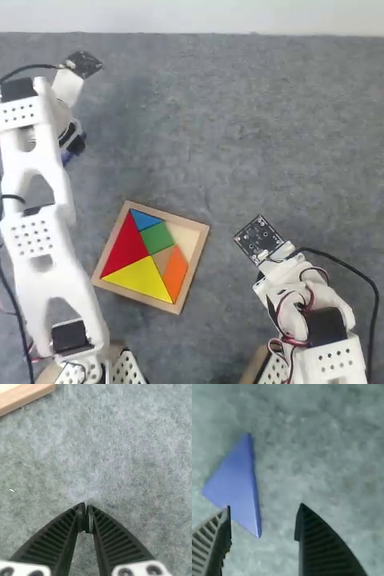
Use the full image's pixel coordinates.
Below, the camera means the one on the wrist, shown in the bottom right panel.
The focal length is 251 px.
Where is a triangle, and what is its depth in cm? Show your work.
Location: (236, 485)
Endpoints: (202, 490), (256, 485)
Apparent span = √((256 − 202)² + (490 − 485)²) = 54 px
Real span ≈ 3.5 cm
Depth = focal length × real span ÷ apparent span = 251 × 3.5 ÷ 54 = 16.3 cm
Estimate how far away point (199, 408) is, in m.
0.15
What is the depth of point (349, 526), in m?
0.16
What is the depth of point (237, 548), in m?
0.17
